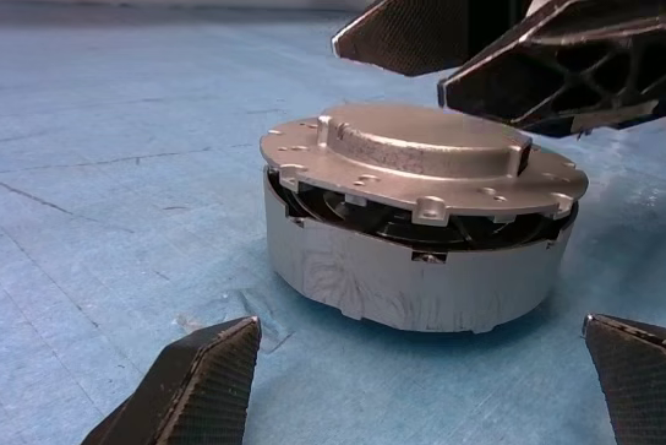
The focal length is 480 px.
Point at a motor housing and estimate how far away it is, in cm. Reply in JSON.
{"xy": [416, 272], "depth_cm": 11.0}
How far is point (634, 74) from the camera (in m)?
0.097
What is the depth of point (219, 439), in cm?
8.2
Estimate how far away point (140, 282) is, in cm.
13.8
